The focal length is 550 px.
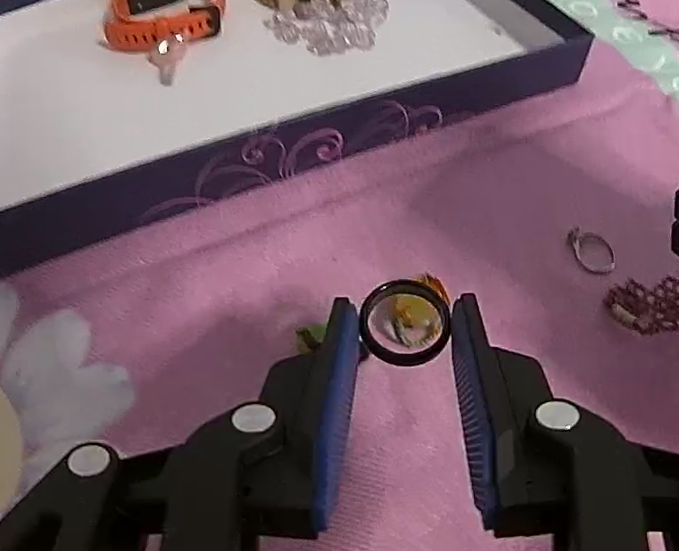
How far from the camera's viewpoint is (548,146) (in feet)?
0.766

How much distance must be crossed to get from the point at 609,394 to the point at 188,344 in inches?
5.47

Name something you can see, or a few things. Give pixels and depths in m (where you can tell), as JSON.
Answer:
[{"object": "crystal bracelet", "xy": [331, 27]}, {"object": "black ring", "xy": [404, 332]}, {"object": "dark red beaded bracelet", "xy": [666, 299]}, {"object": "silver ring", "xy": [592, 251]}, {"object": "purple tray", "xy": [255, 169], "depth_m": 0.204}, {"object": "orange watch", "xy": [166, 9]}]

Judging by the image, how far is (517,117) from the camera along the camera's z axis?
245mm

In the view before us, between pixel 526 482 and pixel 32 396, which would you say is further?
pixel 32 396

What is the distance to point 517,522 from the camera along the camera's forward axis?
0.072 m

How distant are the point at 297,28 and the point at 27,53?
159 millimetres

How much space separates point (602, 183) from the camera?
0.221 metres

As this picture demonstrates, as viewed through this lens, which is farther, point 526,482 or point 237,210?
point 237,210

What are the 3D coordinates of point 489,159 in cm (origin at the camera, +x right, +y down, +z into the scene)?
(6.5, -5.0, 22.8)

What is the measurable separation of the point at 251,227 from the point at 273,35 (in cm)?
13.0

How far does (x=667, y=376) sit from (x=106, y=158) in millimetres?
237

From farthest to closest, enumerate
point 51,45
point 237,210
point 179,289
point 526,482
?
1. point 51,45
2. point 237,210
3. point 179,289
4. point 526,482

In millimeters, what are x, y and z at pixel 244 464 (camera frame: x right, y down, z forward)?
(-15, 29, 79)

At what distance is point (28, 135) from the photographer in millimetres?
224

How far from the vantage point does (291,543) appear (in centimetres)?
14.0

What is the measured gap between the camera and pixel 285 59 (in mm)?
262

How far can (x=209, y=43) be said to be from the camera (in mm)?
267
